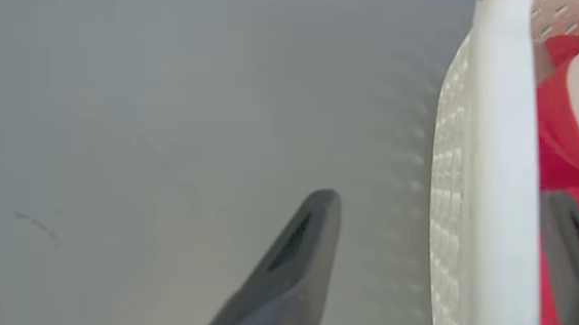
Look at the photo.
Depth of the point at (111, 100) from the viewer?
It's 0.241 m away.
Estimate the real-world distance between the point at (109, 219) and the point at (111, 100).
Estimated: 0.051 m.
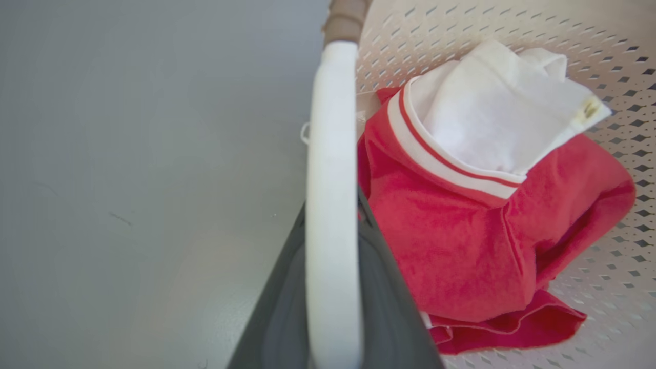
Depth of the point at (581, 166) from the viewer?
It's 0.137 m away.
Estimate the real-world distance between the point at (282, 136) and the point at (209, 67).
Estimated: 0.080 m.
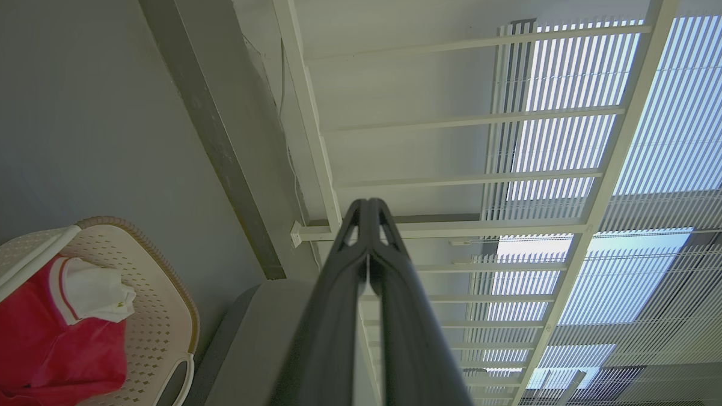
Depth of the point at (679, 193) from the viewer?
It's 1.059 m away.
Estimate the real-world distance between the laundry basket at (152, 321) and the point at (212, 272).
Estimated: 0.269 m.
